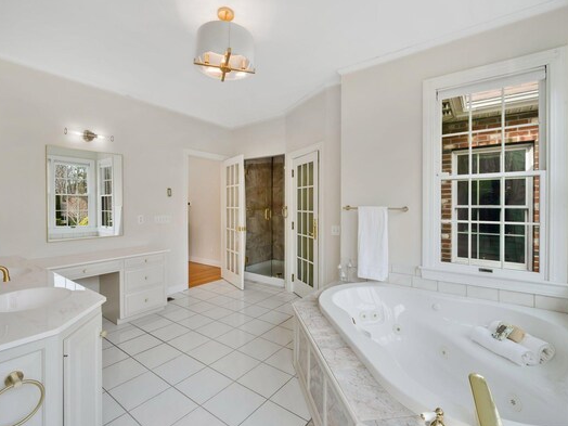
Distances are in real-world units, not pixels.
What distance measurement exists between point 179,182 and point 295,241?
186cm

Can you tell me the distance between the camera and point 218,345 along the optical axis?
8.17 feet

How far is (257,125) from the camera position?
4356mm

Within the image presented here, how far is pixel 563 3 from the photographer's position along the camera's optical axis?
1.89m

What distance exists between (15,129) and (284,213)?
10.1 feet

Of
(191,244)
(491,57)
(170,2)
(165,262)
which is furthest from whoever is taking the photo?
(191,244)

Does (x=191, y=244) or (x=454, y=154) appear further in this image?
(x=191, y=244)

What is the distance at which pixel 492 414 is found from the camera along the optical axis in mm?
841

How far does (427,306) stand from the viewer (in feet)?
7.31

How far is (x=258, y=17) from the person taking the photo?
193cm

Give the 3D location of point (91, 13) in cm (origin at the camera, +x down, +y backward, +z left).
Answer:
(-140, -182, 136)

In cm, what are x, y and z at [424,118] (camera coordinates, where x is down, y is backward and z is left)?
(-79, -235, -117)

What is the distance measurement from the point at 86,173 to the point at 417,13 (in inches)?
135

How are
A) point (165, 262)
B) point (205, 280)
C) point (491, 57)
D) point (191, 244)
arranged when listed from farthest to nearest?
1. point (191, 244)
2. point (205, 280)
3. point (165, 262)
4. point (491, 57)

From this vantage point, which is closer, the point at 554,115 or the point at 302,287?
the point at 554,115

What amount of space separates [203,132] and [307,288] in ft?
9.24

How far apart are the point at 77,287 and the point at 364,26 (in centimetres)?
267

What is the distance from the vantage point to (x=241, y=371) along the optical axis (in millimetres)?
2122

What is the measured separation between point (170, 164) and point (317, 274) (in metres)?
2.48

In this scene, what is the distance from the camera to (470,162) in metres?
2.22

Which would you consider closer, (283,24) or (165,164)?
(283,24)

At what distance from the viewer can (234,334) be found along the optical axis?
8.88ft

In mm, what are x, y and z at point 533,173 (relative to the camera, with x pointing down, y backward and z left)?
(-275, -2005, -1742)
